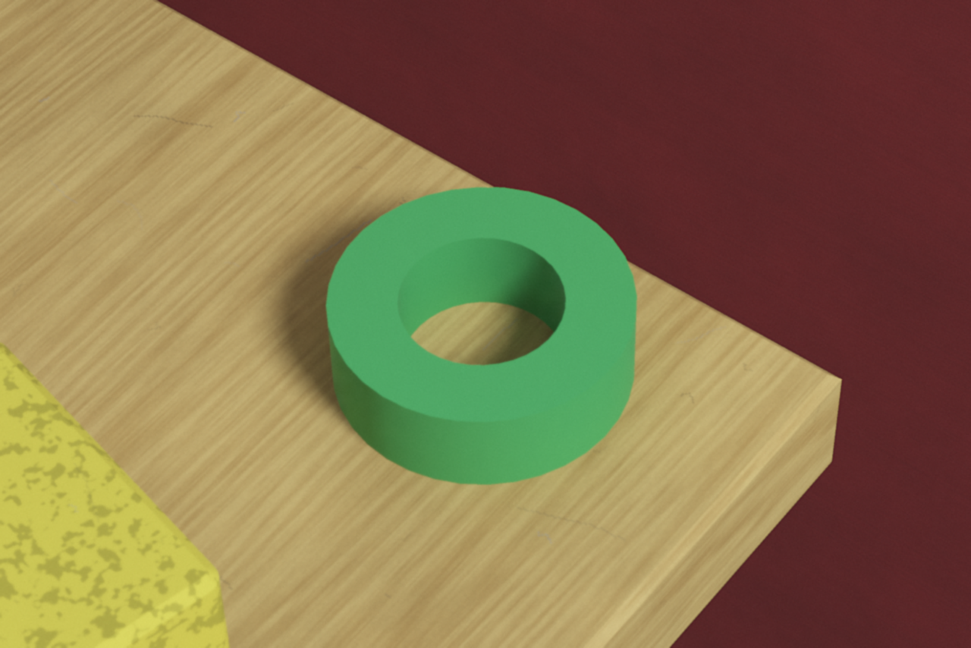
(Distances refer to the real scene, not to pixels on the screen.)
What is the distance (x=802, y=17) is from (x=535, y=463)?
0.433 m

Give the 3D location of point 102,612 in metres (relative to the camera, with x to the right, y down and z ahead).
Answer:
(-0.063, 0.048, 0.473)

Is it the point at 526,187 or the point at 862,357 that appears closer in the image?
the point at 862,357

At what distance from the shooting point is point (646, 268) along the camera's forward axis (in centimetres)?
108.7

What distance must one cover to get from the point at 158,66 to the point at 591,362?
0.136 metres

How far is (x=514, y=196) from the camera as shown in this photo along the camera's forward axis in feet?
1.839

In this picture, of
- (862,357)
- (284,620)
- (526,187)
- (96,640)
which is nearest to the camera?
(96,640)

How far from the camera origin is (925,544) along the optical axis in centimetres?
108.5

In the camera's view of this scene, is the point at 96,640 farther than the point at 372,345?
No

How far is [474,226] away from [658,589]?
8.1 cm

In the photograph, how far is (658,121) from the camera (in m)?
1.024

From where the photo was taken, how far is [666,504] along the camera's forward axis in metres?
0.535

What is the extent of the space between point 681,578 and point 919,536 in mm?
565

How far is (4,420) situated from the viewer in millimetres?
500

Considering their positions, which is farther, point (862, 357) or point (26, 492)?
point (862, 357)

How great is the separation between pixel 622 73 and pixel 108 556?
1.855ft

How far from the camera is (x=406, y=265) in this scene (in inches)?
21.62

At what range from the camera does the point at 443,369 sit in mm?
532

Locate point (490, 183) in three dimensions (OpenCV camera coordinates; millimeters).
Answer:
(2, -55, 1118)

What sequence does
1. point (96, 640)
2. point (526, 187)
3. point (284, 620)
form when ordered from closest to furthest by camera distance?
point (96, 640), point (284, 620), point (526, 187)

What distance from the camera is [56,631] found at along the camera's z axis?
0.471 meters

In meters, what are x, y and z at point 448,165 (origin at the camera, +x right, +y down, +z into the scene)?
(-0.008, -0.033, 0.593)
